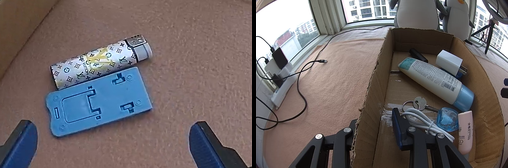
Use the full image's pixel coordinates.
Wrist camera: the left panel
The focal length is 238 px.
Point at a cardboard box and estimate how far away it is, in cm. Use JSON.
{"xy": [19, 20], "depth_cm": 18.4}
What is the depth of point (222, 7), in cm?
22.3
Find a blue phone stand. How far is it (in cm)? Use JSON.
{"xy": [97, 102], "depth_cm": 17.6}
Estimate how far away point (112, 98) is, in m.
0.176
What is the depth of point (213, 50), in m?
0.199
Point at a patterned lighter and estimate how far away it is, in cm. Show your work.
Location: (101, 60)
Edges: (53, 79), (149, 45)
Size in the image = sqrt((149 - 53)^2 + (79 - 45)^2) = 102 px
True size: about 8.2 cm
Distance from the camera = focal length * true size / size in the image = 238 * 8.2 / 102 = 19.1 cm
